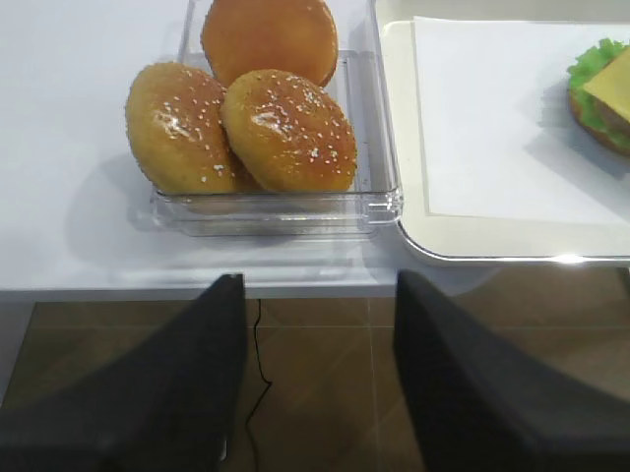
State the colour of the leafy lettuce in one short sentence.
The lettuce is green.
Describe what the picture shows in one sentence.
Two dark gripper fingers reach toward a metal counter that holds a wire basket of sesame-topped buns beside a tray lined with white paper, where a partly assembled burger sits at the right edge.
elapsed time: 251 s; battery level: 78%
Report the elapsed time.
251 s
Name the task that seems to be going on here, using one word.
Cooking
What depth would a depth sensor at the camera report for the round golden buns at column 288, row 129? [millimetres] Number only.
264
